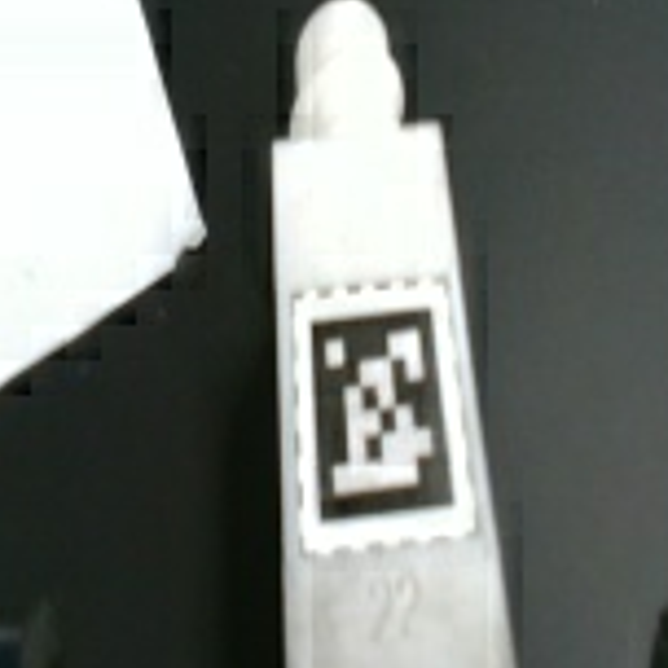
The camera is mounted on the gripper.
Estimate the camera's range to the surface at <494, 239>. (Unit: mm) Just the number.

154

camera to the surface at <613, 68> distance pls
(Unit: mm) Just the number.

170

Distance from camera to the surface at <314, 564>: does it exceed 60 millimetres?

Yep

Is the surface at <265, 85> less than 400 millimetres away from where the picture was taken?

Yep

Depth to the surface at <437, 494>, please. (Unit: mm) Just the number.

102

